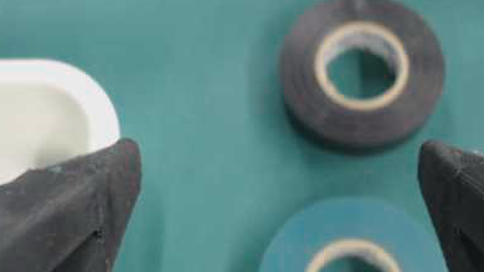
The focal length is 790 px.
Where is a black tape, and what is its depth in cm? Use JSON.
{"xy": [340, 19], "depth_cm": 32.8}
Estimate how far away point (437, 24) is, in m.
0.34
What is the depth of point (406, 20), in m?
0.33
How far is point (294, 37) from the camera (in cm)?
32.6
